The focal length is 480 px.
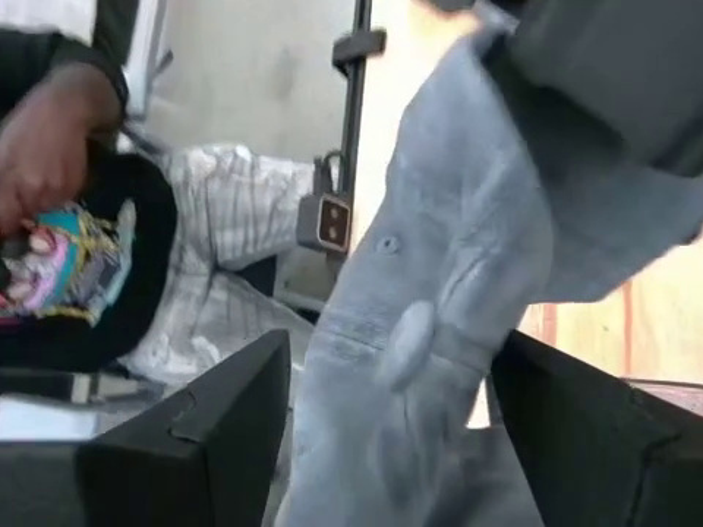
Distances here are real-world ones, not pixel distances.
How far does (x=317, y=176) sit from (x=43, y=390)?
0.74m

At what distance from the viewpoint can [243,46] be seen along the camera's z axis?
180.9 centimetres

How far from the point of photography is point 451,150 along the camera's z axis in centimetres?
9.3

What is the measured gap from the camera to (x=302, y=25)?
1.66 metres

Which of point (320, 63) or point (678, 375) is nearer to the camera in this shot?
point (678, 375)

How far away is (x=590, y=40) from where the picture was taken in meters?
0.09

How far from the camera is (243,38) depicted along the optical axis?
1816 millimetres

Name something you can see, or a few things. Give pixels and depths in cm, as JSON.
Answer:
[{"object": "person", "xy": [34, 249], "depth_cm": 64.1}]

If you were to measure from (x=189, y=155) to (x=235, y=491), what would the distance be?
0.90 metres

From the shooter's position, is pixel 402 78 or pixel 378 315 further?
pixel 402 78

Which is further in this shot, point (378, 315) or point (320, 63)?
point (320, 63)

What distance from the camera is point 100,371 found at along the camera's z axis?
0.85m

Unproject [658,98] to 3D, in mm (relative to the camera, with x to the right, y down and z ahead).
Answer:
(52, -28, 81)

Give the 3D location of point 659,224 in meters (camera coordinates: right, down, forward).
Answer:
(0.069, -0.009, 0.107)

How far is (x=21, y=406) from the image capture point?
0.80 m

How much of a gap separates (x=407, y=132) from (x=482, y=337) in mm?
45

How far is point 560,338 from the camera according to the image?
1.132 ft

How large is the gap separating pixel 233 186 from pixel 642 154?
822mm
